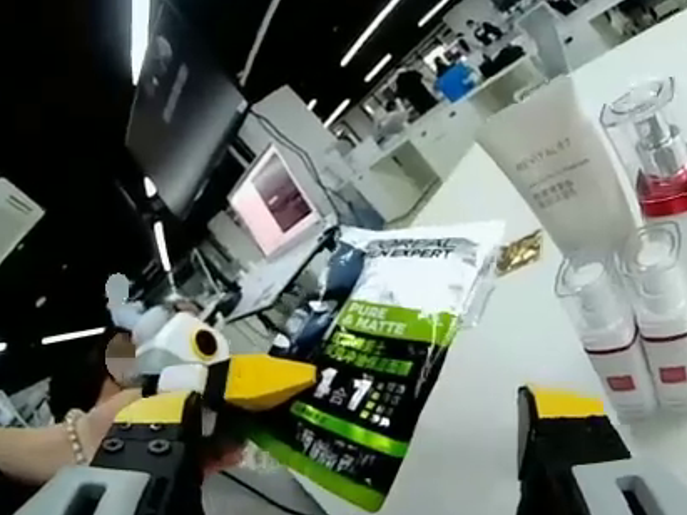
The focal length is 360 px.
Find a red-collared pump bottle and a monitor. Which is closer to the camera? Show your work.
Red-collared pump bottle: pixel (661, 196), depth ≈ 10.5 cm
Monitor: pixel (271, 204), depth ≈ 90.5 cm
Depths: 10.5 < 90.5
Closer to the camera: red-collared pump bottle
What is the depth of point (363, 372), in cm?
15.3
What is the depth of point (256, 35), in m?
3.212
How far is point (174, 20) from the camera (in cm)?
59.5
